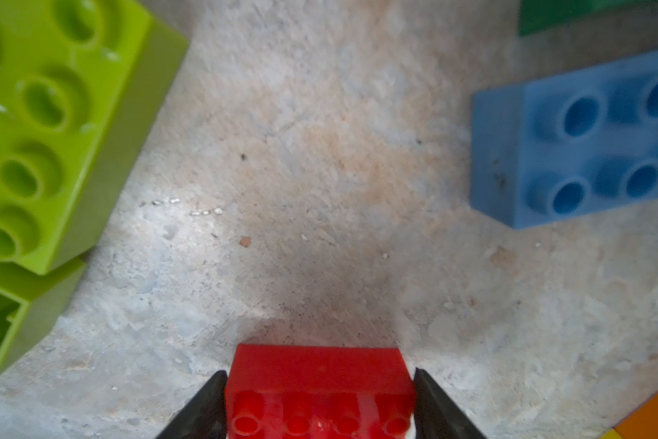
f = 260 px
Which horizontal direction in the frame leads the lime brick at (x=67, y=58) to the blue brick at (x=588, y=139)? Return JSON. -> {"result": "right"}
Toward the lime brick at (x=67, y=58): does the red lego brick at (x=308, y=398) go closer to the camera or farther from the camera? Return JSON. -> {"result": "closer"}
To reach the blue brick at (x=588, y=139), which way would the red lego brick at (x=308, y=398) need to slide across the image, right or left? Return JSON. -> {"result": "right"}
With the red lego brick at (x=308, y=398) as the reference, is the lime brick at (x=67, y=58) down or up on screen? Return JSON. -> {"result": "up"}
